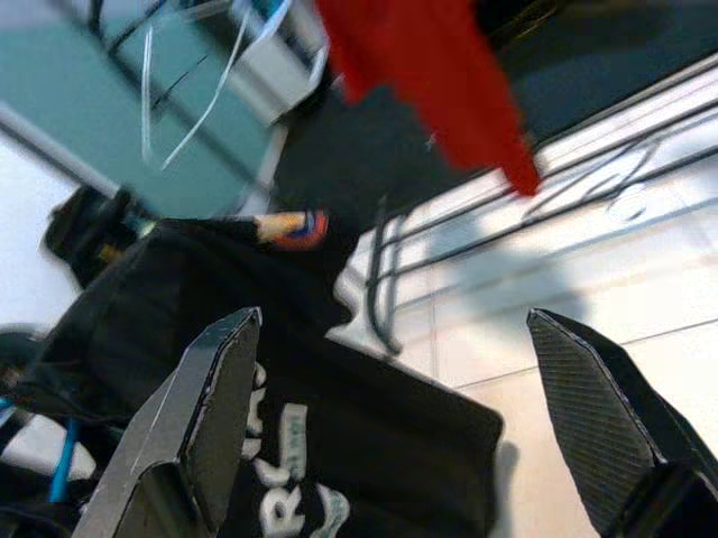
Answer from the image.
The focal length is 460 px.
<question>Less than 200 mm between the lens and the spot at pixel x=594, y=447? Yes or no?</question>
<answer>Yes.</answer>
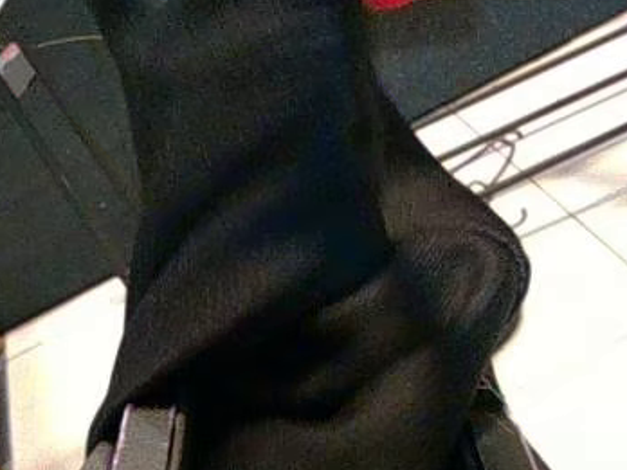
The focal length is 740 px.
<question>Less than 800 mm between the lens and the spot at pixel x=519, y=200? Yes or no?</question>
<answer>No.</answer>
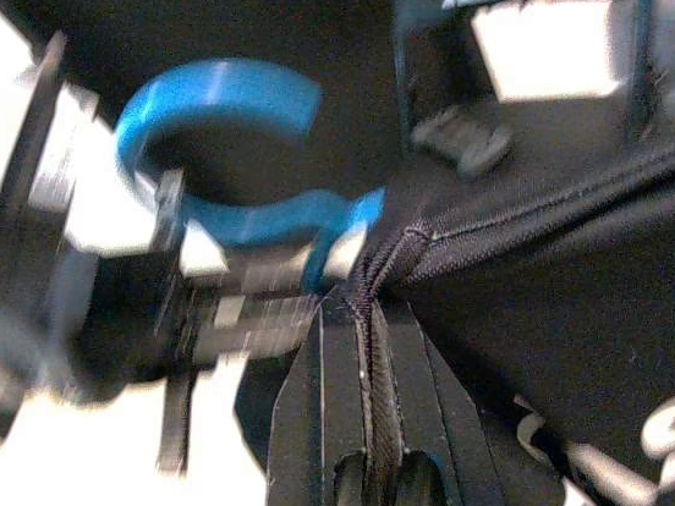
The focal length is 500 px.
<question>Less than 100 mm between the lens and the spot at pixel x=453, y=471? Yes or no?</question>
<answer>Yes.</answer>
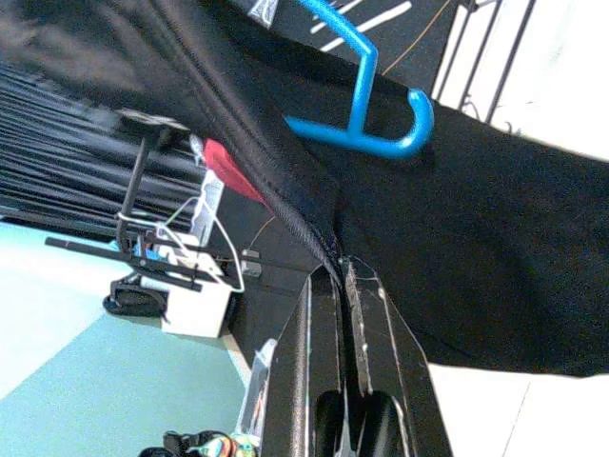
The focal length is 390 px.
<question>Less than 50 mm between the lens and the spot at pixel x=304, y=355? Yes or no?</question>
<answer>No.</answer>
